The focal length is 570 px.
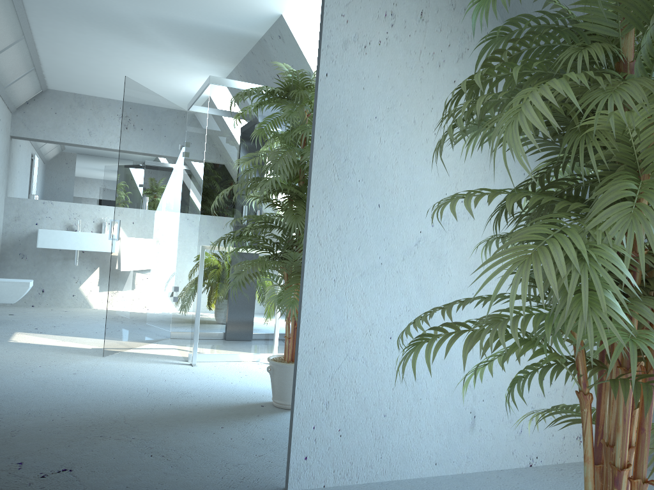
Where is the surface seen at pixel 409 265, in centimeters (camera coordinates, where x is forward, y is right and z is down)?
(225, 33, 8)

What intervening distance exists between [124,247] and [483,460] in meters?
1.70

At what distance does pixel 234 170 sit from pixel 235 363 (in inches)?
27.0

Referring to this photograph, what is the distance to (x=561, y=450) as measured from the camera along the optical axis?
8.47 ft

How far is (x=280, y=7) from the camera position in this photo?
2044 mm

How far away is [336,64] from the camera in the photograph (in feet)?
6.94

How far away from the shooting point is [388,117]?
220 cm

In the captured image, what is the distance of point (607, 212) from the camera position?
100cm

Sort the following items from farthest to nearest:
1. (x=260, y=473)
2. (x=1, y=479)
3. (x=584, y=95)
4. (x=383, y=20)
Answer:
(x=383, y=20) → (x=260, y=473) → (x=1, y=479) → (x=584, y=95)

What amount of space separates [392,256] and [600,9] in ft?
3.88

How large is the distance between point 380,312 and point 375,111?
0.78 meters

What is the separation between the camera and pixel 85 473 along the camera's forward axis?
182 cm

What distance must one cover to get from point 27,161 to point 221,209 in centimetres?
62

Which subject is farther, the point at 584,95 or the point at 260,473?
the point at 260,473

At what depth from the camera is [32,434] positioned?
1.76 m

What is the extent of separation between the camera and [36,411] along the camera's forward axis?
1763 millimetres

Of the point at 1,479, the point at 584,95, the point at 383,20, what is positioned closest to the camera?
the point at 584,95

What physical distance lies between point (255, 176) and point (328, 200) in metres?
0.29

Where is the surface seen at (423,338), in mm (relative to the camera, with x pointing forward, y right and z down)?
(1299, 222, 215)

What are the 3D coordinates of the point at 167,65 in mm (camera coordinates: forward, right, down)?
(1896, -533, -602)

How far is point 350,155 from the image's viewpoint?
2144 millimetres

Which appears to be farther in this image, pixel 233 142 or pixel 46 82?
pixel 233 142

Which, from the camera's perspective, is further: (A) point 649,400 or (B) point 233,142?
(B) point 233,142
